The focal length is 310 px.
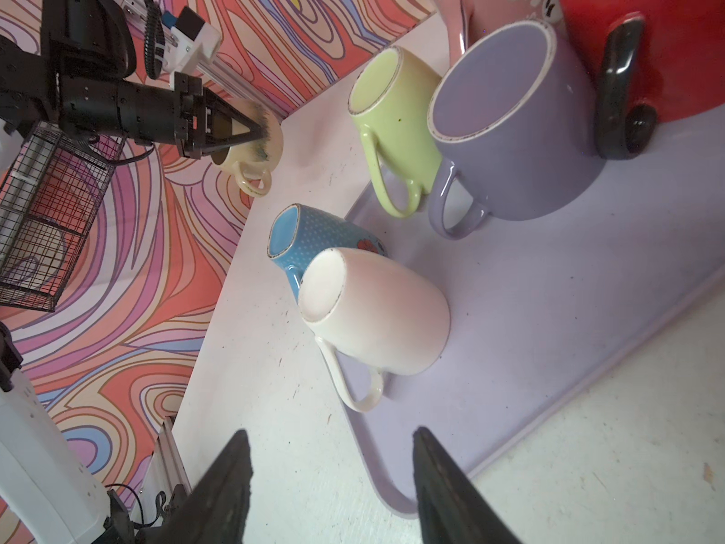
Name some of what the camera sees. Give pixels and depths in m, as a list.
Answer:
- mug (260,146): 0.399 m

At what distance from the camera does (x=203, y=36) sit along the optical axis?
1.096ft

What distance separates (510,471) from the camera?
19.4 centimetres

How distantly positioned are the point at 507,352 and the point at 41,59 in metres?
0.464

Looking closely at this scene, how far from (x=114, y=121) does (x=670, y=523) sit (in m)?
0.499

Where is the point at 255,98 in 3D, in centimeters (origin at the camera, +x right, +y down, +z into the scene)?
(-26.2, -39.5, 71.0)

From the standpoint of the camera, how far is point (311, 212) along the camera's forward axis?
0.274m

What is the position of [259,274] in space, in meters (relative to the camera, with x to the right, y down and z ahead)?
(-0.190, 0.005, 0.534)

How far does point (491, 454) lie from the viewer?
20.0 cm

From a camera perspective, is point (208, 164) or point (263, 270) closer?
point (263, 270)

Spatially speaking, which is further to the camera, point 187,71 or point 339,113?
point 339,113

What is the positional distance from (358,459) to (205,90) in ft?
1.312

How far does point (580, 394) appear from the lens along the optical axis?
7.29 inches

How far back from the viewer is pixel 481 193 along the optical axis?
22.4 centimetres

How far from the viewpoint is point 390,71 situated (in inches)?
9.33

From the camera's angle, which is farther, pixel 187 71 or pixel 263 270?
pixel 263 270

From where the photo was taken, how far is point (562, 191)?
0.212 m

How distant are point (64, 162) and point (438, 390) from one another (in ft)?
2.219
